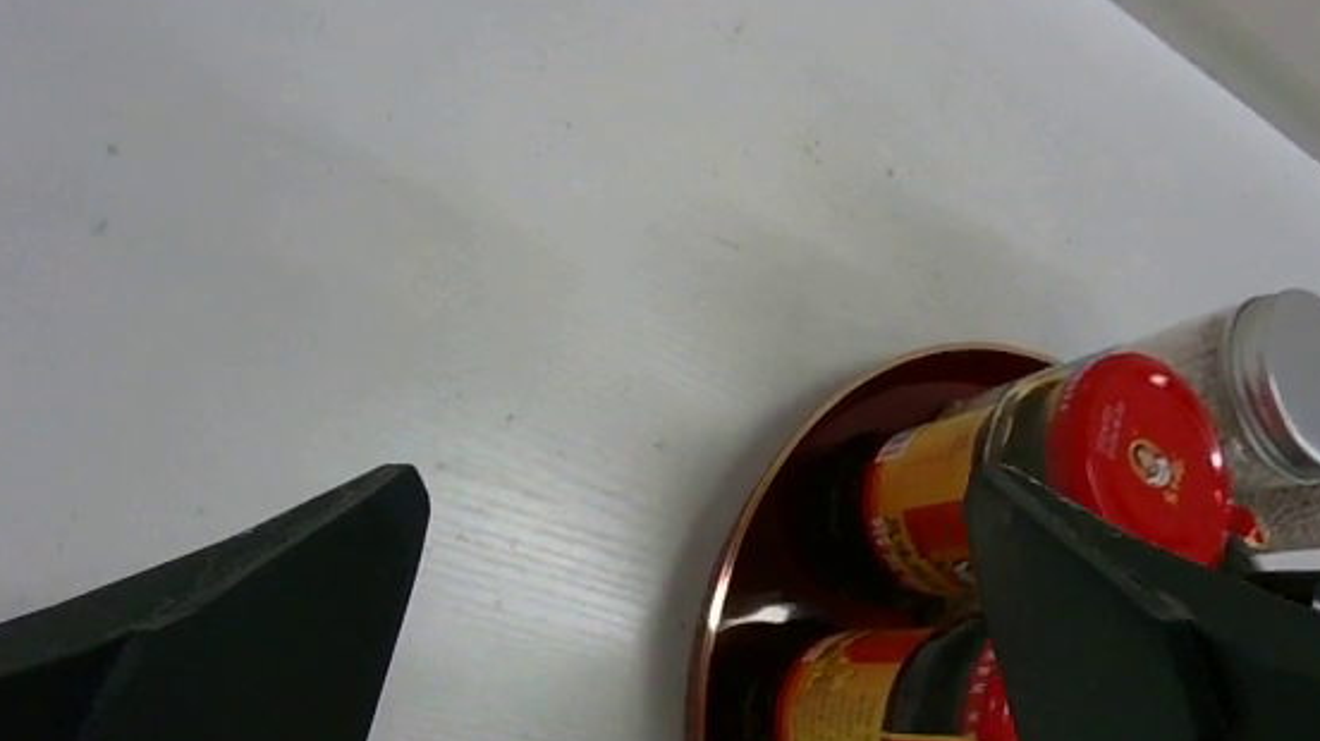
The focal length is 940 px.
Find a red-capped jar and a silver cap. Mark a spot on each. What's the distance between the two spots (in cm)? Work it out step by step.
Red-capped jar: pixel (1108, 429), depth ~ 24.4 cm
Silver cap: pixel (1299, 371), depth ~ 27.0 cm
Gap across the image ~ 6.9 cm
Depth gap = 27.0 - 24.4 = 2.6 cm
Straight-line distance = sqrt(gap across the image**2 + depth gap**2) = sqrt(6.9**2 + 2.6**2) = 7.4 cm
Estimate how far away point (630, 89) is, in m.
0.366
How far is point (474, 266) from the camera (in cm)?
31.8
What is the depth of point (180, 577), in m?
0.094
